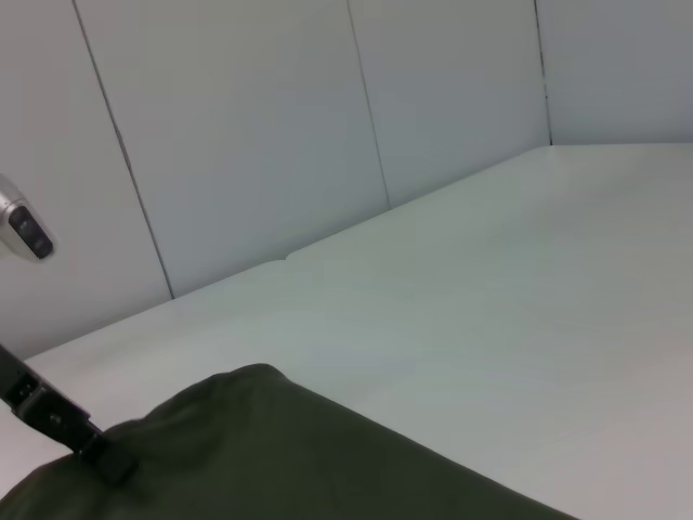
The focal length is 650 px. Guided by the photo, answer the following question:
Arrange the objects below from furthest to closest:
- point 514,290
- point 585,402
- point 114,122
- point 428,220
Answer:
point 428,220, point 114,122, point 514,290, point 585,402

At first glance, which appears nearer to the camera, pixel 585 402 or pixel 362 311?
pixel 585 402

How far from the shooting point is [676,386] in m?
0.44

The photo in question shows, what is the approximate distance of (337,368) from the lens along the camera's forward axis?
581mm

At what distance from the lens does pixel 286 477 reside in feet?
1.45

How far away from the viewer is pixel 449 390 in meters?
0.50

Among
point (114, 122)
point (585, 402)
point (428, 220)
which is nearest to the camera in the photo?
point (585, 402)

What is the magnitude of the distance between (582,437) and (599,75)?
872mm

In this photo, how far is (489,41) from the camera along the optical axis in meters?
1.16

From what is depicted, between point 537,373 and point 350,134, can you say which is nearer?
point 537,373

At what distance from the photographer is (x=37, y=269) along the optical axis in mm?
806

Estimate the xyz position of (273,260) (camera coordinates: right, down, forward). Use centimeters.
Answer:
(-11.9, -0.3, 98.3)

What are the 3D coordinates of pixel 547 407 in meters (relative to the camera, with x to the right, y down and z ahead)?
(0.134, 0.100, 0.453)

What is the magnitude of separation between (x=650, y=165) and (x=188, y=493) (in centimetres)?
81.8

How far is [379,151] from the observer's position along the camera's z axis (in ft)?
3.50

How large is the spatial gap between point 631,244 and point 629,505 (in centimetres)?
41.0

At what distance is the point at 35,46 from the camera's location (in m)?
0.76

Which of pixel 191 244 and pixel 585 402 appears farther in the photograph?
pixel 191 244

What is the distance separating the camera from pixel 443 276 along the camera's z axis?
0.74 metres

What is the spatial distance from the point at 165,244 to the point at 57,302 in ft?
0.49

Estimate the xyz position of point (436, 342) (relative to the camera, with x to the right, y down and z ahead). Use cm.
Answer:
(7.5, 7.2, 58.5)

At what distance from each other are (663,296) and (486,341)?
0.520ft

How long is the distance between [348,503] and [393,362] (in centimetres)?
17.9
